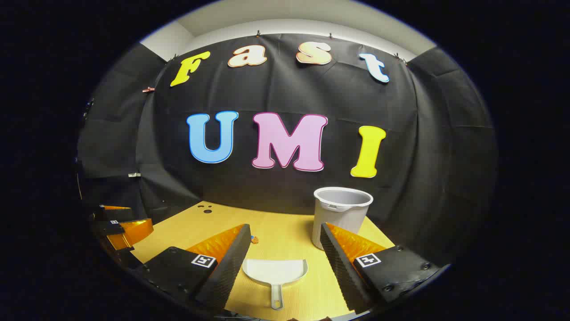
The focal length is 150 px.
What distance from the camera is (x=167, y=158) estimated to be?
685 mm

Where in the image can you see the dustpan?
[275, 273]

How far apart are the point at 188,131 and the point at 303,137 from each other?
64.1 centimetres

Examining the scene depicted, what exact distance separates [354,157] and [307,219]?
1.471 feet

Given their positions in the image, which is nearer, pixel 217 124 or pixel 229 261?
pixel 229 261

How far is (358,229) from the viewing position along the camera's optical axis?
0.41 metres

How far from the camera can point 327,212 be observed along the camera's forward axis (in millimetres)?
421

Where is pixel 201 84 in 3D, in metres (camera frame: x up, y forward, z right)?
(0.539, 0.608, -0.506)

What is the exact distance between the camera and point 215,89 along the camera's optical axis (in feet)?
2.02

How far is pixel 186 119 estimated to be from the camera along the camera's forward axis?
2.094ft

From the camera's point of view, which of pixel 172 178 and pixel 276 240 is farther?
pixel 172 178

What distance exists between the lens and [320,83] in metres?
0.60

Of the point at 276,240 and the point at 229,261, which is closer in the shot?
the point at 229,261

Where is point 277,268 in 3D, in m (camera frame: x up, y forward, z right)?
(-0.372, 0.334, -0.027)

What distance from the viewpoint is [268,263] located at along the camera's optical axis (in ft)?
1.17

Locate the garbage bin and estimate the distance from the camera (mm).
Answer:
(341,213), 393 mm

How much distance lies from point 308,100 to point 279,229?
0.71 metres

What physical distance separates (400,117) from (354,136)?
0.37 meters

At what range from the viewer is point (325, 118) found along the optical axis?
0.63 m
